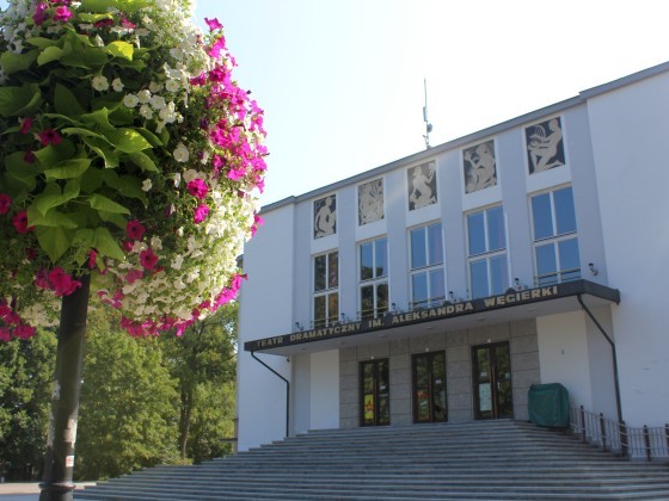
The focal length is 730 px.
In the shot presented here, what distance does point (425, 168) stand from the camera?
23406 millimetres

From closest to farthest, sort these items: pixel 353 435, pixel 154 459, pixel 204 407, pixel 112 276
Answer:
pixel 112 276, pixel 353 435, pixel 154 459, pixel 204 407

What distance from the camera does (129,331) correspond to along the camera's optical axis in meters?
4.15

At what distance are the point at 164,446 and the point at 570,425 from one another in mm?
26429

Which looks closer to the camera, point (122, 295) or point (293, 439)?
point (122, 295)

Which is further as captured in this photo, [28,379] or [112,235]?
[28,379]

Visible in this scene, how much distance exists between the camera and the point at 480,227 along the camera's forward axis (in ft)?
70.3

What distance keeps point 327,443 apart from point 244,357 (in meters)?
7.24

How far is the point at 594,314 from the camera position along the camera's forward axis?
18414 mm

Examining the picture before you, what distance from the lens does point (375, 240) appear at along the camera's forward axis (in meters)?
24.3

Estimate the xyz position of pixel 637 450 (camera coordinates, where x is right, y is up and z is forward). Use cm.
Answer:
(693, -458, 1678)

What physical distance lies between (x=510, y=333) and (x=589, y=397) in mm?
2743

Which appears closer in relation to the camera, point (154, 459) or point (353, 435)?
point (353, 435)

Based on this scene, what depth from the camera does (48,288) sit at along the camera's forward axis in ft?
10.8

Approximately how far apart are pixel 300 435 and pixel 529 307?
9071 mm

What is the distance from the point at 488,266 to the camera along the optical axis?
2086cm

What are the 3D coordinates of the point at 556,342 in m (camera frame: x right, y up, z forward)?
(5.74, -2.40, 18.98)

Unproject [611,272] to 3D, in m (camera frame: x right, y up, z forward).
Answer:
(6.94, -0.56, 18.41)

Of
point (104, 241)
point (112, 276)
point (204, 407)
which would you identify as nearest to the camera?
point (104, 241)

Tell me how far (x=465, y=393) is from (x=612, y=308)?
15.4ft

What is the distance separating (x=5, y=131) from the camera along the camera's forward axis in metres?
2.88

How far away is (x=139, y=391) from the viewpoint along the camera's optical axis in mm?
37370

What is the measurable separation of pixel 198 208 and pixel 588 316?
16820mm
